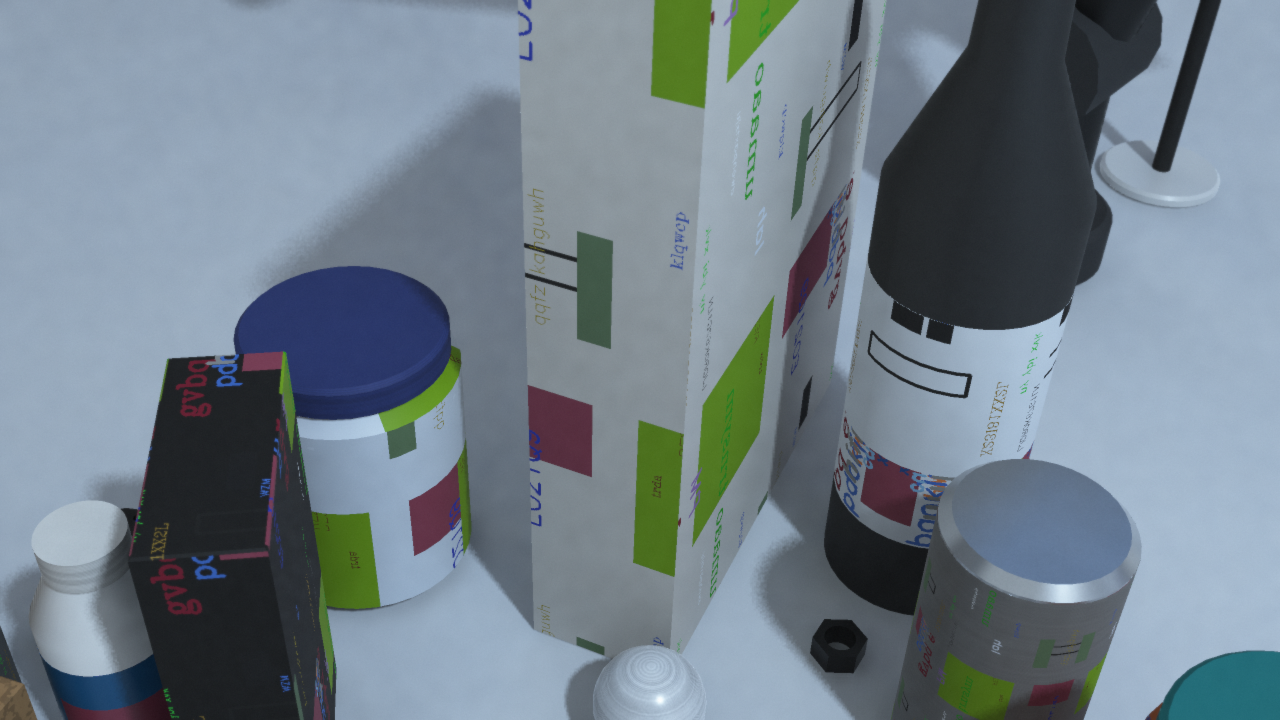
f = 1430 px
So how far away from us is the nut at 838,635 in this picture? No need to be exact.
I'd estimate 58 cm.
Quick check: how far is the box at 232,547 from the point at 344,333? No need to be exact.
That's roughly 16 cm.
The jar at 373,426 — depth? No need to be exact.
The jar at 373,426 sits about 53 cm away.
Does the point at 87,547 fall at a range of less than 70 cm from the camera? (Y/N)
Y
